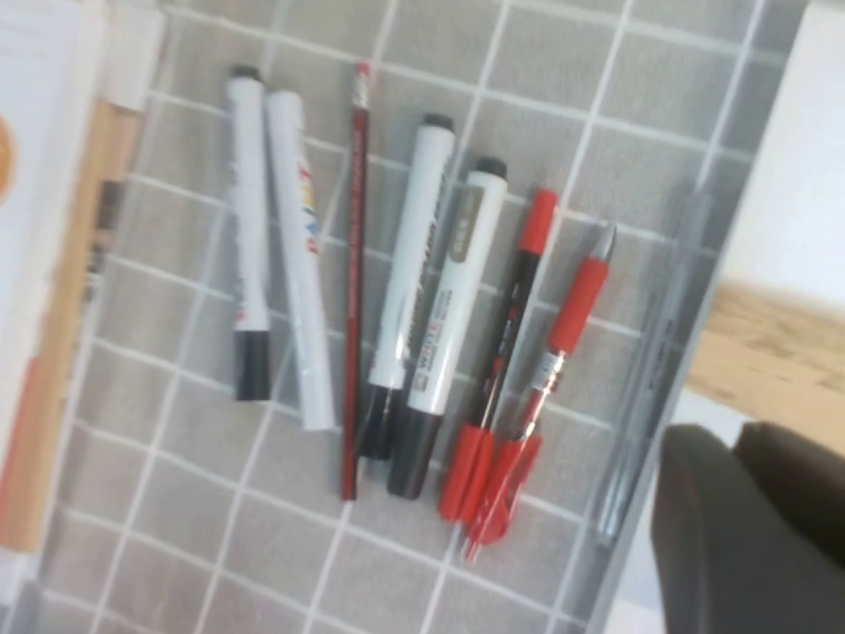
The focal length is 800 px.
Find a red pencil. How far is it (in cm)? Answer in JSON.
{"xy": [354, 278], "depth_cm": 34.0}
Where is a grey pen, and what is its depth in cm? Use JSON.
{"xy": [654, 358], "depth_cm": 31.7}
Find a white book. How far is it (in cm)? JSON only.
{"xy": [792, 172], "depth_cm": 29.2}
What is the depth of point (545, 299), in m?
0.33
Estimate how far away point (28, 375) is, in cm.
36.1
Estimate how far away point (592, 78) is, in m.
0.33
